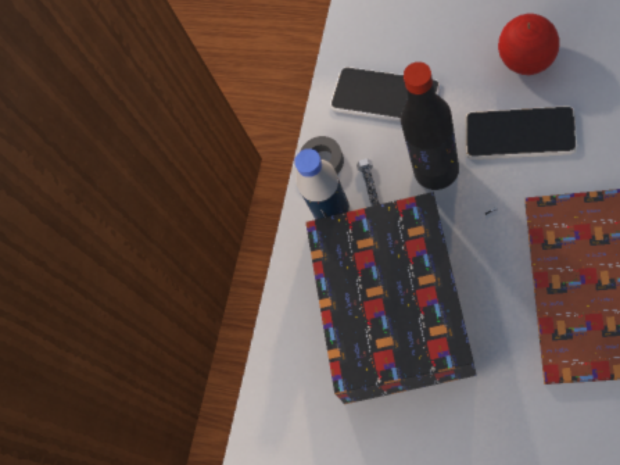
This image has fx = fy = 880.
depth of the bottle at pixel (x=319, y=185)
40.8 inches
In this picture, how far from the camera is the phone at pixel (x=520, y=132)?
44.3 inches
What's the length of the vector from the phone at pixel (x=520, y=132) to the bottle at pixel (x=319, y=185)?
11.2 inches
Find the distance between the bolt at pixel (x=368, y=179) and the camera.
44.9 inches
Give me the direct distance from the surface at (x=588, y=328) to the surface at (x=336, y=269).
12.0 inches
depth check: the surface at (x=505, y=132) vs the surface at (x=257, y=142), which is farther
The surface at (x=257, y=142)
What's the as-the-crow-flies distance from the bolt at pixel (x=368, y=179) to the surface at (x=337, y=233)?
4.3 inches
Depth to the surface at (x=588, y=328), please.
39.6 inches
